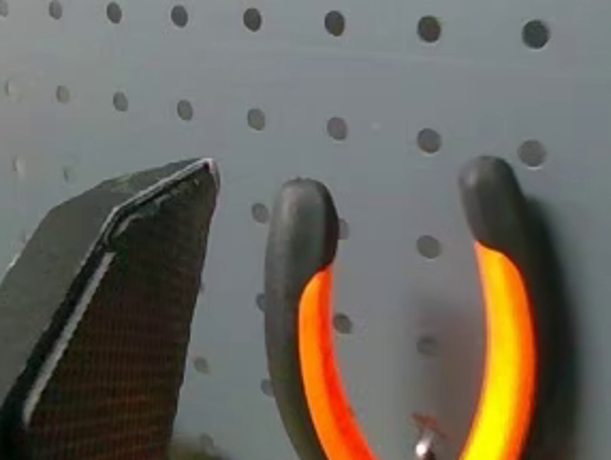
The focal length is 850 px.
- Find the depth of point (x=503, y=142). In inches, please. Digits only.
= 7.6
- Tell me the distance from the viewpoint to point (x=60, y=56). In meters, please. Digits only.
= 0.279
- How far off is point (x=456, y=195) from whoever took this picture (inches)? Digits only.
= 8.0
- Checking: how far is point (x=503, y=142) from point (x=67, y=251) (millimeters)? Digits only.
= 135
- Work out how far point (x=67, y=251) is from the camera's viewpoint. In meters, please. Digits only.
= 0.076
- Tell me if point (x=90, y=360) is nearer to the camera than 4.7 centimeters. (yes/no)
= no
